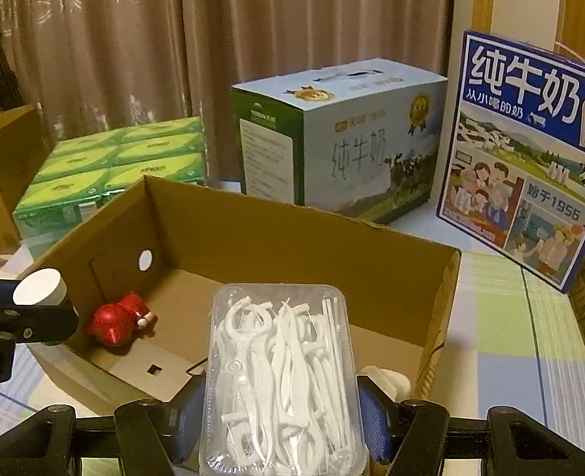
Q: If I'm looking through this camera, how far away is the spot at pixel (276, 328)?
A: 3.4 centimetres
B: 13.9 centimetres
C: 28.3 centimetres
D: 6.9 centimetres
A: B
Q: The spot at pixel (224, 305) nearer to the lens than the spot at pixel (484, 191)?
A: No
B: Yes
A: B
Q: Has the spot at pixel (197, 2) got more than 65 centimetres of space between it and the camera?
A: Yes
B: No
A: A
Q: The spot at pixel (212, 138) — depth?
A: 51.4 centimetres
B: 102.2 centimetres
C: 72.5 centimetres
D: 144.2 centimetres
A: D
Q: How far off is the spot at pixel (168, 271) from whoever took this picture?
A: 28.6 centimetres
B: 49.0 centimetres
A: B
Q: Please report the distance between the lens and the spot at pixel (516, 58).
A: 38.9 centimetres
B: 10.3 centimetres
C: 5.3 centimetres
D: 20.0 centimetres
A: A
